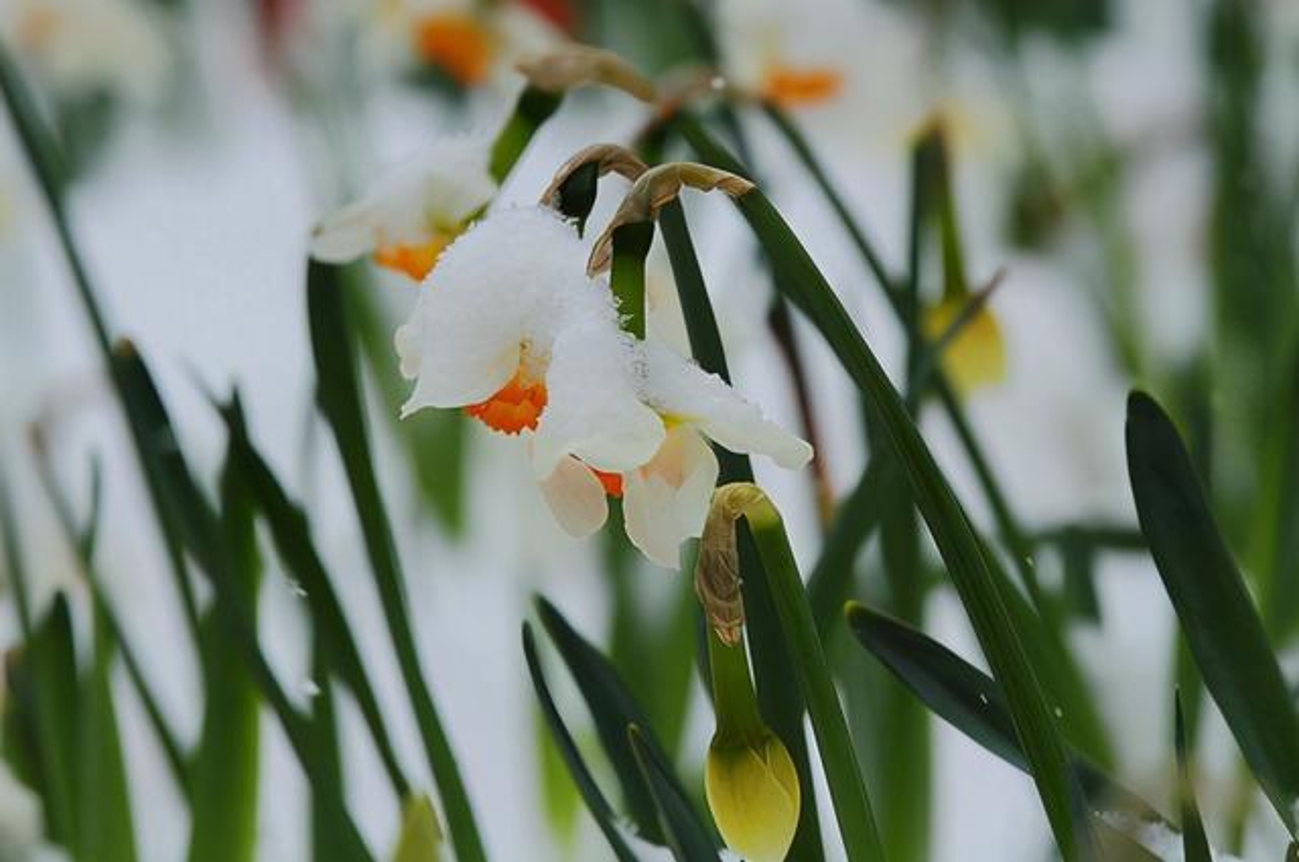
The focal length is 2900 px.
What's the camera's distance to the pale white petal at <498, 307>? Give it in centimeters.
49.1 cm
I need the width of the flower stalk at <632, 274>. Give it in centimeters.
0.6 cm
Tell me the distance from the viewpoint to the flower stalk at <632, 274>. Give it in centimeters.
49.6 cm
